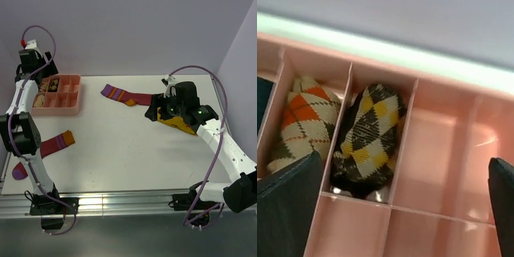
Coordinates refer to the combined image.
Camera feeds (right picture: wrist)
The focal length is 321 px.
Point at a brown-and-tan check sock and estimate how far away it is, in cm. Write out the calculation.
Pixel: (370, 136)
Edge pixels: (356, 196), (380, 83)
Apparent size = sqrt((380 - 356)^2 + (196 - 83)^2) = 116 px
Actual size ≈ 10.9 cm
Distance from the camera = focal length * actual size / apparent size = 321 * 10.9 / 116 = 30.2 cm
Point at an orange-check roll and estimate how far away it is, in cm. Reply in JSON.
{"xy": [304, 123], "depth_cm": 28.6}
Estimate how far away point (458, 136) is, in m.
0.362
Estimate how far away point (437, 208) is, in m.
0.346
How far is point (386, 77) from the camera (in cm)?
30.4
